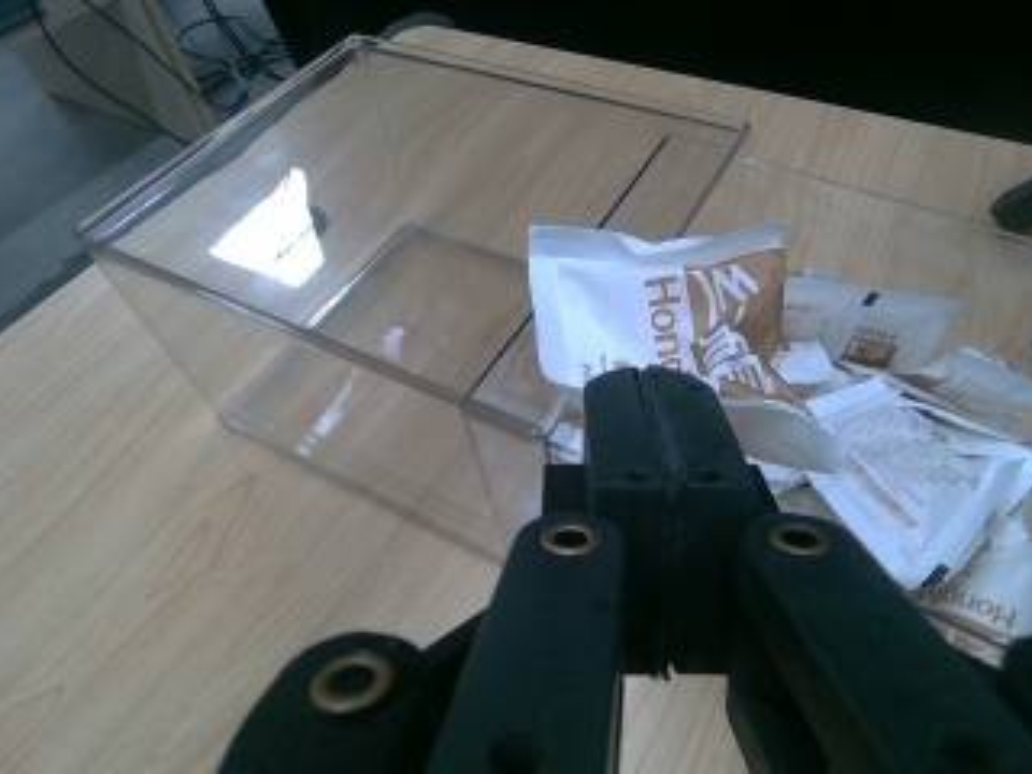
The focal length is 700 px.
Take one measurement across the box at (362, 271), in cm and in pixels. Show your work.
Actual span ≈ 18.4 cm
Edges: (267, 442), (478, 65)
Span in pixels = √((478 − 267)² + (442 − 65)²) = 432 px
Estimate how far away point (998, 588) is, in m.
0.20
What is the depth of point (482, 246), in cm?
38.5
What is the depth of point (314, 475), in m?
0.30
